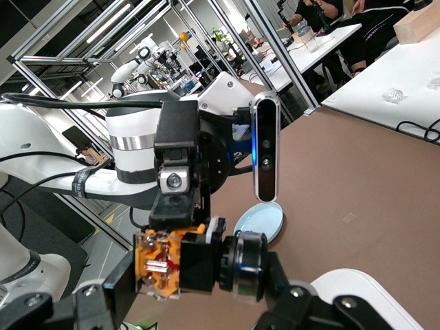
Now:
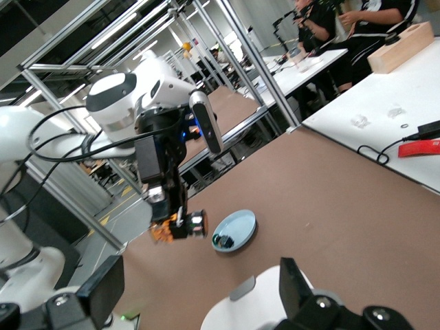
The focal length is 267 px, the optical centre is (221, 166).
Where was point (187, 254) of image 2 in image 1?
hidden
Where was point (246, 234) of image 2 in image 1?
[273, 229]
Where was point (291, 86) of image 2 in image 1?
[301, 68]
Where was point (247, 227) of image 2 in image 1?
[274, 220]
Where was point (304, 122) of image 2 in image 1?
[323, 103]
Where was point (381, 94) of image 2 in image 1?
[415, 65]
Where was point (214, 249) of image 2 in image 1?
hidden
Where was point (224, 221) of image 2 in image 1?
[245, 215]
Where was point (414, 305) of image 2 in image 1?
out of view
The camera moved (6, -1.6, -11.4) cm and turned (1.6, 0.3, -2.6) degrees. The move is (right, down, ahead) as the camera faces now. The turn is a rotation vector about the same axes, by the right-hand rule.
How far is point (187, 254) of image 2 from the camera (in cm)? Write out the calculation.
Match in image 1: hidden, so can't triangulate
Depth by eye ~ 105.5 cm
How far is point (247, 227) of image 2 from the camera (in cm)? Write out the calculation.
Match in image 1: (274, 220)
Lens distortion: small
With the camera's turn undone = (274, 220) rotated by (-1.6, -0.3, 2.6) degrees = (270, 230)
Disparity in x = 270 - 247 = 23 px
Pixels from centre = 270 - 221 = 49 px
Depth = (focal length * move right - pixels from centre * move ahead) / disparity = (267 * 6 - 49 * (-11.4)) / 23 = (1602 - (-558.6)) / 23 = 2160.6 / 23 = 93.9 cm
